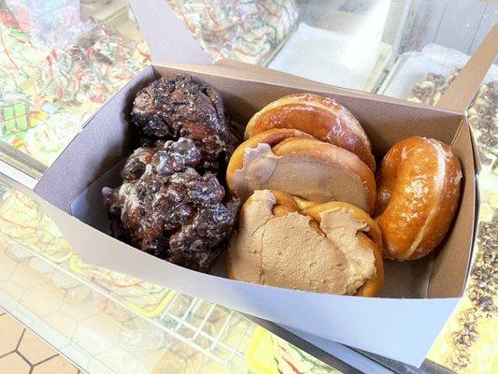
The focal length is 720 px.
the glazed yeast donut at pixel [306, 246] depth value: 44.5 cm
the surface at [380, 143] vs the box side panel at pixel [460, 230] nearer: the box side panel at pixel [460, 230]
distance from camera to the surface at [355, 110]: 50.9 cm
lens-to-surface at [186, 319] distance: 54.6 cm
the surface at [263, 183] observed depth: 48.9 cm
